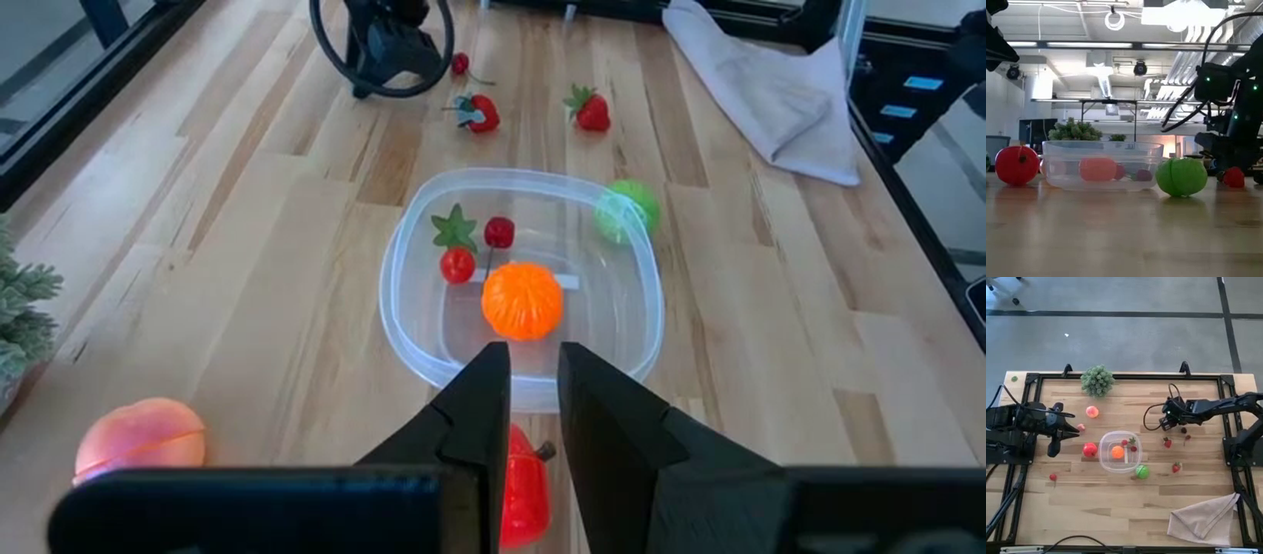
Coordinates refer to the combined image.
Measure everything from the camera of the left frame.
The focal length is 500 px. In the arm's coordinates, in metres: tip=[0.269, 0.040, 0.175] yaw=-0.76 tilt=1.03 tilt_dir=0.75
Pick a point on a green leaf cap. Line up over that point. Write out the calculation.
Green leaf cap: pixel (453, 227)
Spot straight below the gripper: (483, 545)
Error right in the picture ≈ -0.028 m
Error up in the picture ≈ 0.212 m
Picture right, in the arm's axes = (cos(yaw), sin(yaw)) = (cos(-0.76), sin(-0.76)) = (0.725, -0.689)
Picture up, in the arm's axes = (-sin(yaw), cos(yaw)) = (0.689, 0.725)
Move = error right · picture right + error up · picture up = -0.028 · (0.725, -0.689) + 0.212 · (0.689, 0.725) = (0.126, 0.173) m
Goal = tip + move = (0.269, 0.040) + (0.126, 0.173) = (0.395, 0.213) m
Distance to move = √(0.126² + 0.173²) = 0.214 m
Lined up already (within 0.02 m)? 0.214 ≥ 0.02, so no
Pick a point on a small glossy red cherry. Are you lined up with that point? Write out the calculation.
Small glossy red cherry: pixel (500, 233)
Spot straight below the gripper: (483, 545)
Error right in the picture ≈ 0.007 m
Error up in the picture ≈ 0.201 m
Picture right, in the arm's axes = (cos(yaw), sin(yaw)) = (cos(-0.76), sin(-0.76)) = (0.725, -0.689)
Picture up, in the arm's axes = (-sin(yaw), cos(yaw)) = (0.689, 0.725)
Move = error right · picture right + error up · picture up = 0.007 · (0.725, -0.689) + 0.201 · (0.689, 0.725) = (0.144, 0.141) m
Goal = tip + move = (0.269, 0.040) + (0.144, 0.141) = (0.413, 0.181) m
Distance to move = √(0.144² + 0.141²) = 0.202 m
Lined up (within 0.02 m)? 0.202 ≥ 0.02, so no
